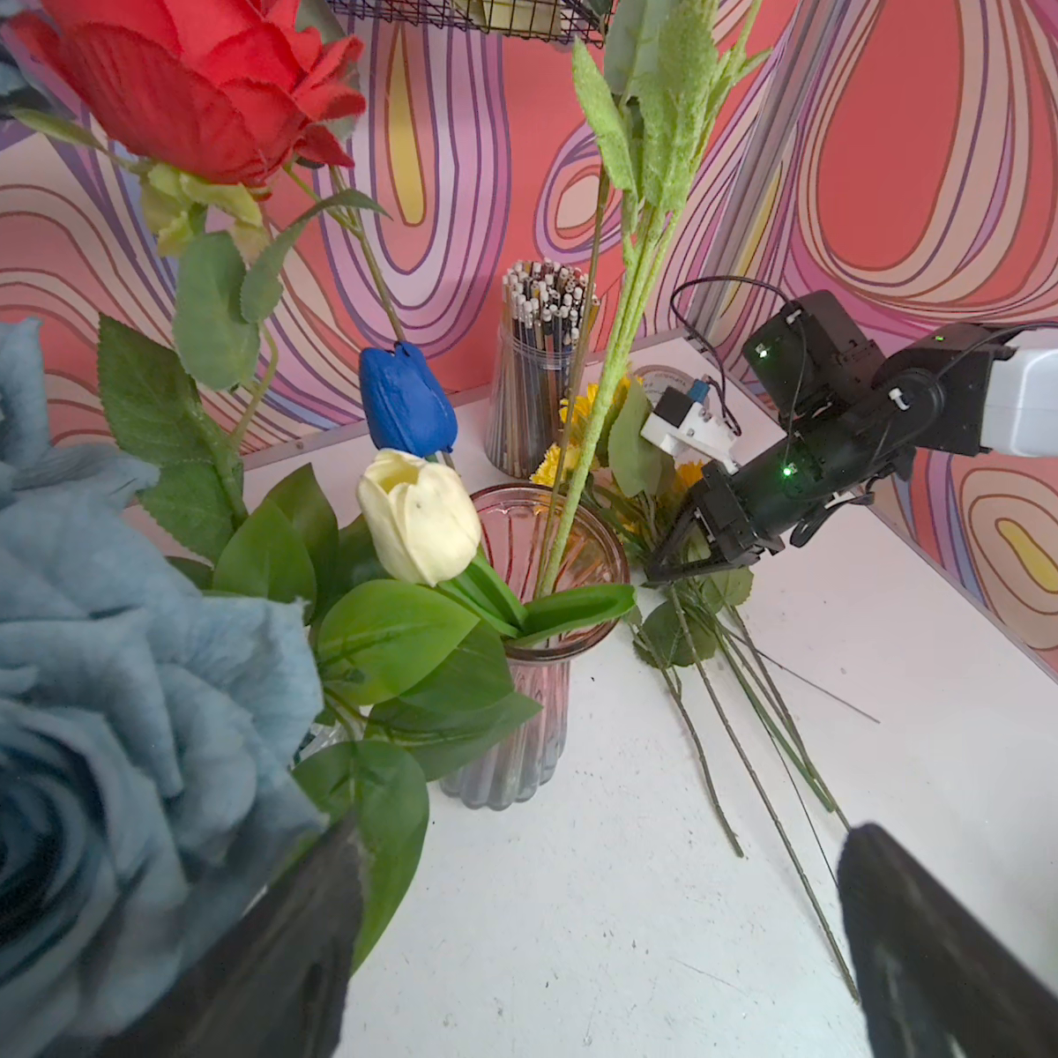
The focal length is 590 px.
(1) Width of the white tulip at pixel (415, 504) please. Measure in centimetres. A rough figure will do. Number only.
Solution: 3
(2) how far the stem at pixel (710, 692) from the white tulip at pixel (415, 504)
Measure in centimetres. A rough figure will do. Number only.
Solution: 40
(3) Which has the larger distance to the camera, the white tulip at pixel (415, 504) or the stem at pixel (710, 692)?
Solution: stem
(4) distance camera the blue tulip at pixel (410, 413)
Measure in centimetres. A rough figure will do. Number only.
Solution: 22
